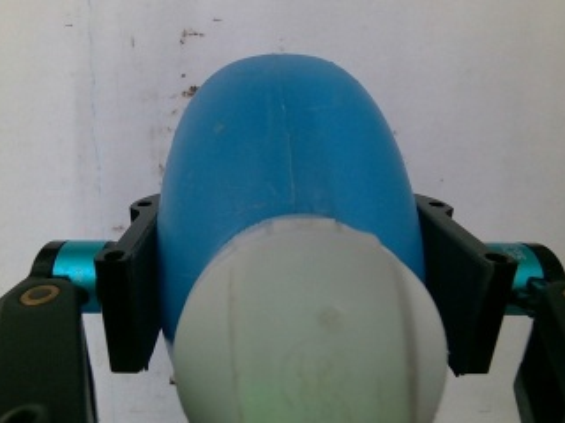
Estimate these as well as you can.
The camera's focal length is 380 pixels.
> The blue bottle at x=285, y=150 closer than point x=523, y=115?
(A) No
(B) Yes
B
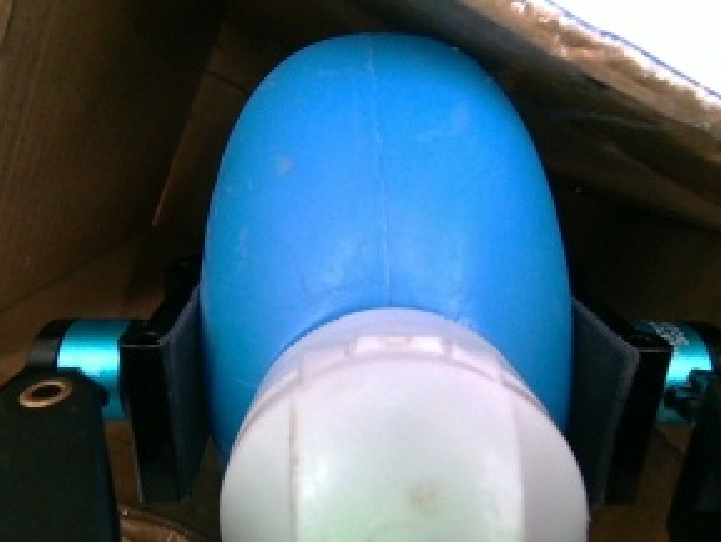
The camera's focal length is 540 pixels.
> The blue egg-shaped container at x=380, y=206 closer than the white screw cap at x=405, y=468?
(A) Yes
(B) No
B
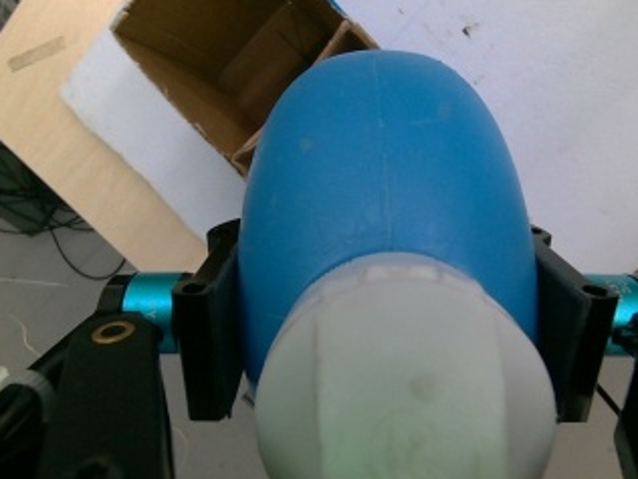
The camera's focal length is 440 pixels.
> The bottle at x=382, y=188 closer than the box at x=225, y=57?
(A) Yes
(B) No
A
